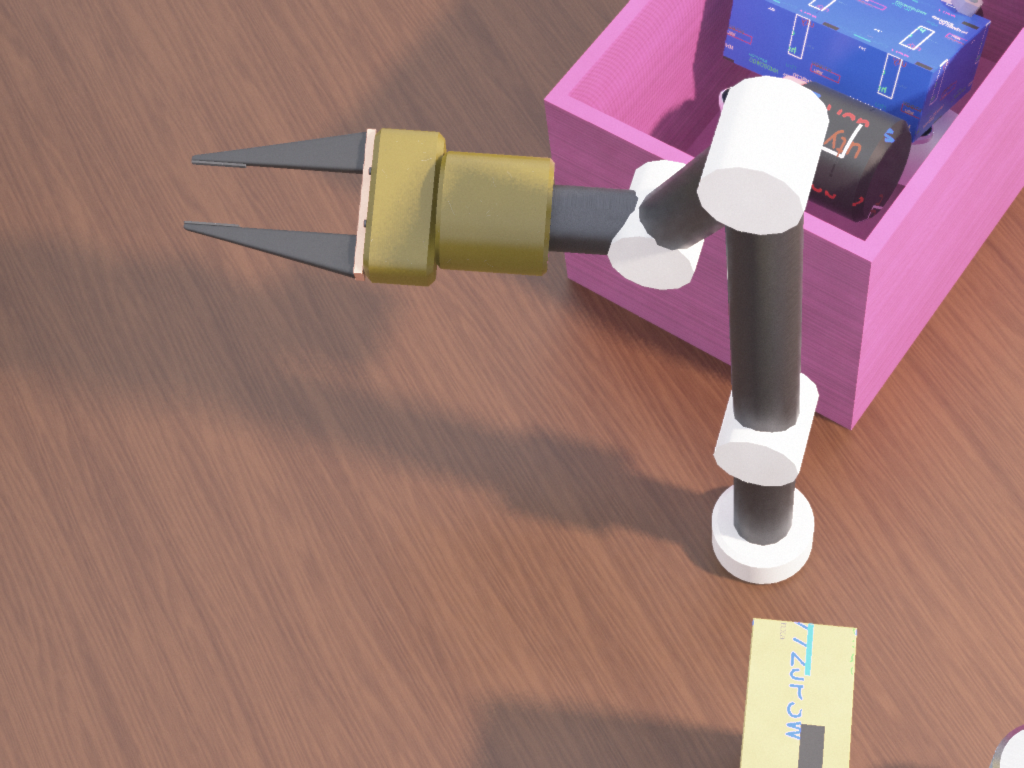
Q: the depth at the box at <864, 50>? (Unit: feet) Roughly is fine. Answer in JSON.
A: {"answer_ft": 4}
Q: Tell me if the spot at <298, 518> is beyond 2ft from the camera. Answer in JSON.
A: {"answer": true}
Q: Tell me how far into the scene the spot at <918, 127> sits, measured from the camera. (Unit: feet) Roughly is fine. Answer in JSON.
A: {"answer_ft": 4}
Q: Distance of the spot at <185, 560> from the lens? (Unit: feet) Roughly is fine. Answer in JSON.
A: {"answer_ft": 4}
